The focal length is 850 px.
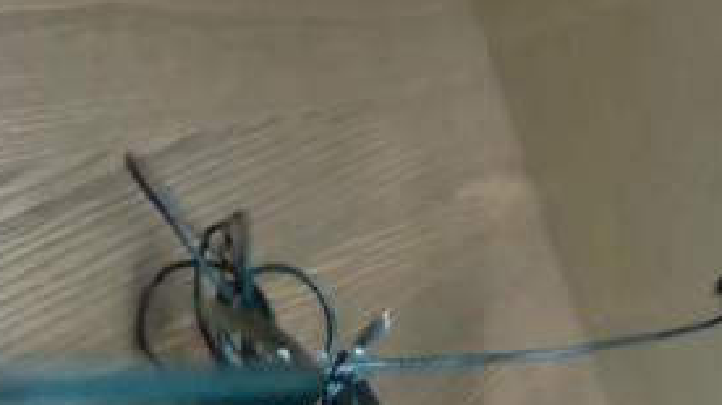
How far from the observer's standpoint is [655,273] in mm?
1079

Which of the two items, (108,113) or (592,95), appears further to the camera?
(592,95)

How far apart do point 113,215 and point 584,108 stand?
2.325 ft

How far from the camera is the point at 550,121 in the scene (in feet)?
3.616

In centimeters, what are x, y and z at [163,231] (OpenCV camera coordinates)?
(-13.2, 1.8, 56.6)

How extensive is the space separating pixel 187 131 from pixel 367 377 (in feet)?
0.849

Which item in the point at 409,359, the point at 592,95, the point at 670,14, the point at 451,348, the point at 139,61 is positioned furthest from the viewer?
the point at 592,95

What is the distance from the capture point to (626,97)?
1.049 m

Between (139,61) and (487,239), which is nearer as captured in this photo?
(139,61)

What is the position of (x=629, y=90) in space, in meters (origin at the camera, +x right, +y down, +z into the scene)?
(0.326, -0.139, 1.045)

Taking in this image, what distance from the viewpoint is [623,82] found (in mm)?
1047

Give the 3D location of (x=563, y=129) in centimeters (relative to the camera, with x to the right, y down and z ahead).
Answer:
(25.8, -9.6, 109.6)

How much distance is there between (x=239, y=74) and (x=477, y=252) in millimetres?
387

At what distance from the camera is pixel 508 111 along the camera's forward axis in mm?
1126

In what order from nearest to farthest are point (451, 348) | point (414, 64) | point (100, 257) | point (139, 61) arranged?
point (100, 257), point (139, 61), point (451, 348), point (414, 64)

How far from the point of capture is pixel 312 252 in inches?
27.44

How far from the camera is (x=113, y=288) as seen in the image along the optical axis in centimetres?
52.2

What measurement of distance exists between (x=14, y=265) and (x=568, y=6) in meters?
0.798

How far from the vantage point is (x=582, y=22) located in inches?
41.64

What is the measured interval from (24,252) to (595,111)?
0.781 meters

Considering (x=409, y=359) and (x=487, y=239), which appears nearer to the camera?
(x=409, y=359)

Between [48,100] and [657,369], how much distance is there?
863 millimetres

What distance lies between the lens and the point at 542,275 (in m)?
1.074
